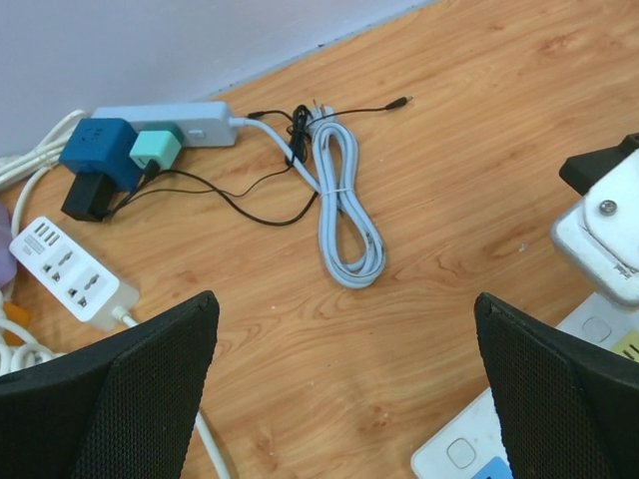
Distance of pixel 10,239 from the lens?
The depth at pixel 10,239 is 493 mm.

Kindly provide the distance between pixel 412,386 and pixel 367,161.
The real-world distance between pixel 412,386 and pixel 367,161 is approximately 228 mm.

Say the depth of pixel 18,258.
The distance from the camera to pixel 18,258 comes out to 459 mm.

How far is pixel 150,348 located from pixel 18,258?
Measured in 3D, the distance from pixel 150,348 to pixel 18,258 is 448 mm.

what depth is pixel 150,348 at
The distance from the camera to pixel 150,348 comes out to 101 mm.

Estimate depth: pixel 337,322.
The camera is separated from pixel 337,322 by 366 mm.

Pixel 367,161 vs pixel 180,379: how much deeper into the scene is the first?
The extra depth of pixel 367,161 over pixel 180,379 is 327 mm.

